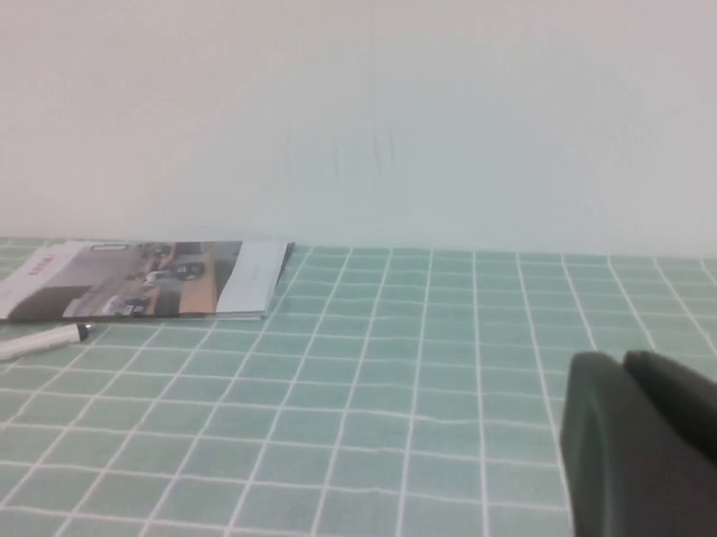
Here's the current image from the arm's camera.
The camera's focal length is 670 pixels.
The point at [622, 474] sits 7.1 cm from the camera.
In this image, the depth of the point at [283, 194] is roughly 77.8 cm.
Measured from the camera, the point at [296, 121] is 73.5 cm away.
